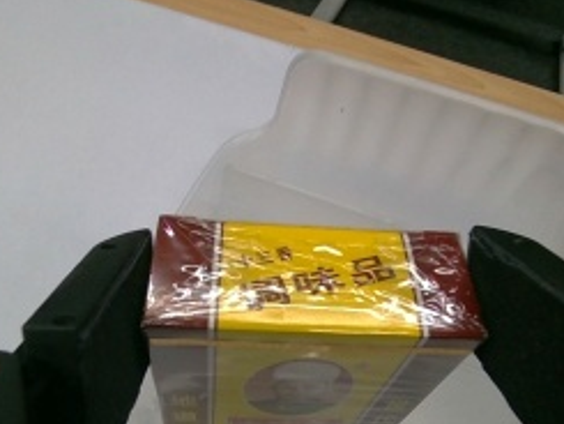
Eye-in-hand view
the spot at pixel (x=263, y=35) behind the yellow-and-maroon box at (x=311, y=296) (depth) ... 298 millimetres
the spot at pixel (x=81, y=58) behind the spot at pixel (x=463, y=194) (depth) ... 102 millimetres
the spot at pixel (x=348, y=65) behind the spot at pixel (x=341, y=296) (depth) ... 109 millimetres
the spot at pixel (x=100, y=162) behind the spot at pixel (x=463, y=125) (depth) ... 72 millimetres
